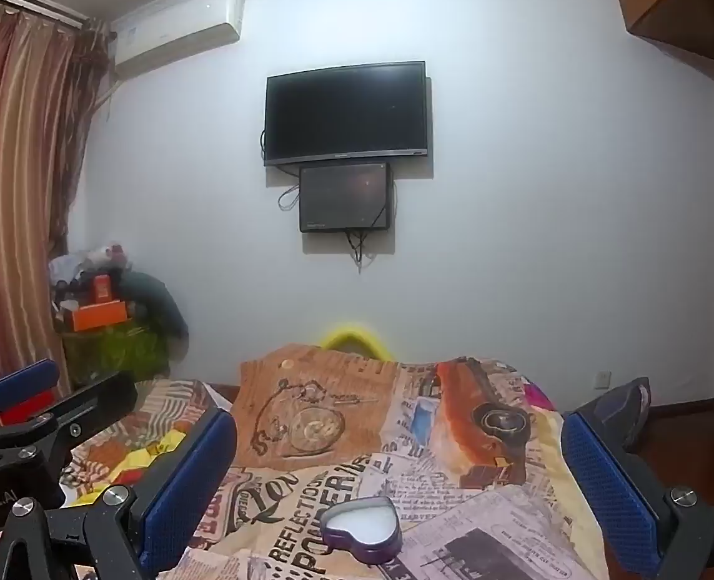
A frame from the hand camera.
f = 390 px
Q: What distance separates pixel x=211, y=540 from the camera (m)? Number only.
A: 0.41
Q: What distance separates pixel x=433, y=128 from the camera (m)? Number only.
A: 1.53
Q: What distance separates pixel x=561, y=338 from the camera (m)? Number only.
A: 1.55
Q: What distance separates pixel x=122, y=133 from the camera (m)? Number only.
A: 1.83
